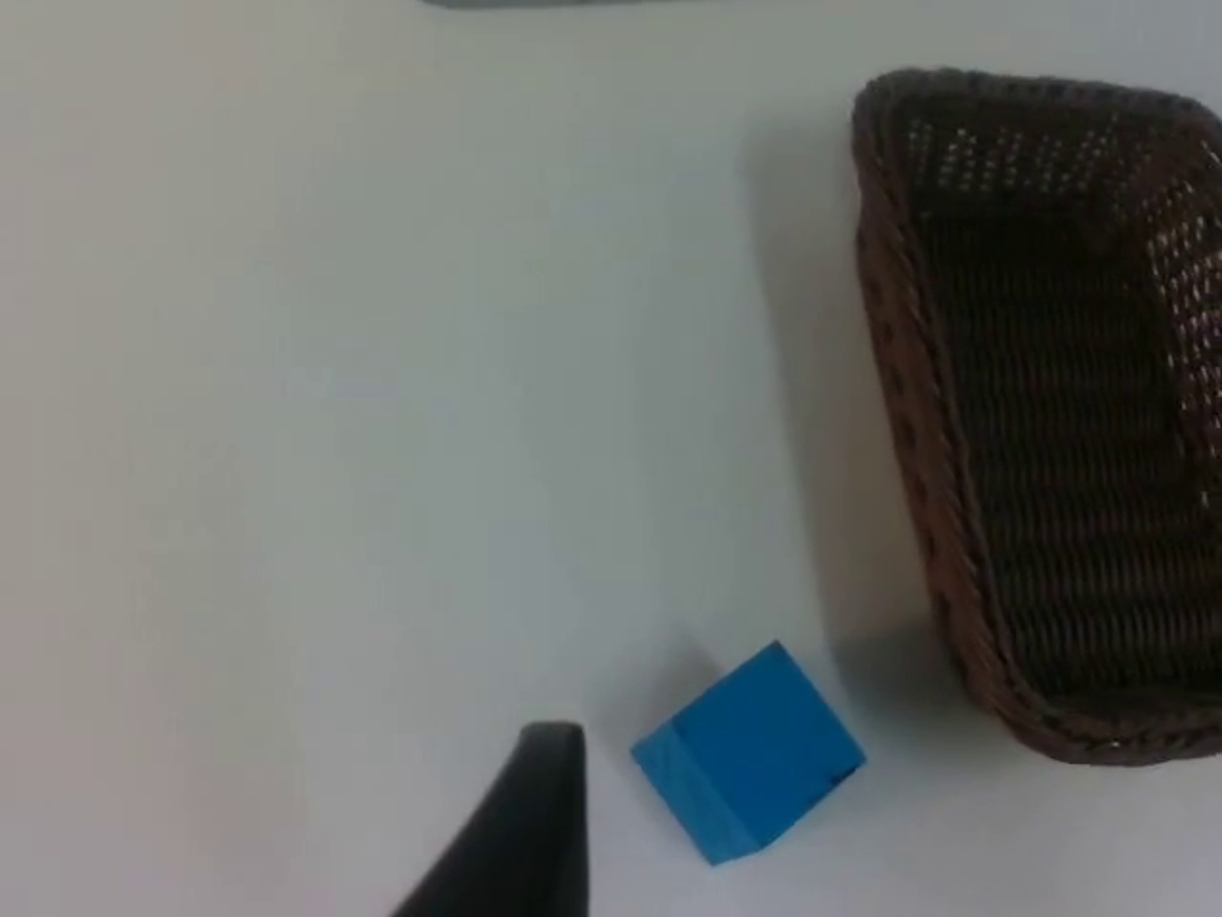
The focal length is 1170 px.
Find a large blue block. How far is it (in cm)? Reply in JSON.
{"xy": [757, 749], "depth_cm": 37.4}
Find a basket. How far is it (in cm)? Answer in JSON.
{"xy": [1041, 234], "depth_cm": 56.4}
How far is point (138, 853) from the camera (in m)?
0.362
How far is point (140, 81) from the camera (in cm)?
48.0
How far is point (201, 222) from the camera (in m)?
0.460
